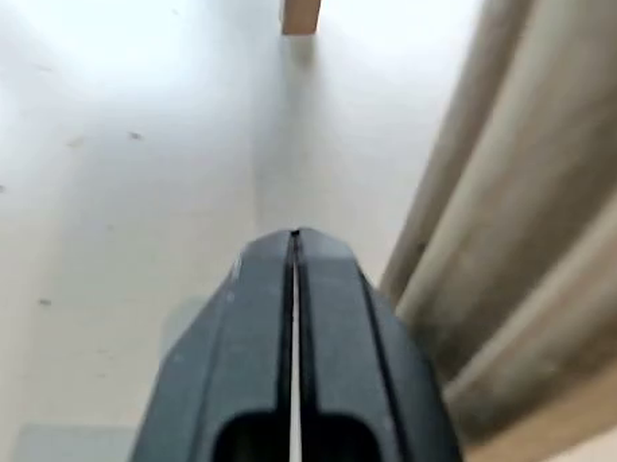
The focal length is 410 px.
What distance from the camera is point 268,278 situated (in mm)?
74

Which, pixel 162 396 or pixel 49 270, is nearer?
pixel 162 396

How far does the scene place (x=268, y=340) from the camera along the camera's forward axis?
2.47 inches

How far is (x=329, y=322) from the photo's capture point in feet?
0.22

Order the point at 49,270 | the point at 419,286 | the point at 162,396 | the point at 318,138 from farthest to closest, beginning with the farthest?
the point at 318,138 → the point at 49,270 → the point at 419,286 → the point at 162,396

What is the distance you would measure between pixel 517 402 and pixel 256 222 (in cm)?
10.4

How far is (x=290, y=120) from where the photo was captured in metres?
0.18

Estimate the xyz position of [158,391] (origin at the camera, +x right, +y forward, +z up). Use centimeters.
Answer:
(-2.2, 6.0, -2.4)

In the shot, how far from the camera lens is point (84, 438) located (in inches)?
4.39

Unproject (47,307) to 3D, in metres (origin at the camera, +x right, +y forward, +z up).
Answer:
(-0.089, 0.134, -0.026)

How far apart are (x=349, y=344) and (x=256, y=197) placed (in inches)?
4.12

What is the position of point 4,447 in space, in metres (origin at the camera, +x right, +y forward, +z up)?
(-0.086, 0.111, -0.061)

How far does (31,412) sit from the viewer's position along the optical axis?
116mm

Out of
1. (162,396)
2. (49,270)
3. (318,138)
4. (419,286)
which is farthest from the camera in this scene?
(318,138)

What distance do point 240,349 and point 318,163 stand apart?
117 millimetres

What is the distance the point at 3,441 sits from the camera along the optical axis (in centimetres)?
11.2

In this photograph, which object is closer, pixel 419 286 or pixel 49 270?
pixel 419 286

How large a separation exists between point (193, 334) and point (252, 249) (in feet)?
0.07

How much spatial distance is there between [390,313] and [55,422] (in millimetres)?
106

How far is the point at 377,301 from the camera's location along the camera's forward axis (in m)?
0.07

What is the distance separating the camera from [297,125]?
18.1 cm

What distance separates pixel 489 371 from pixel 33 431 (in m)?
0.12
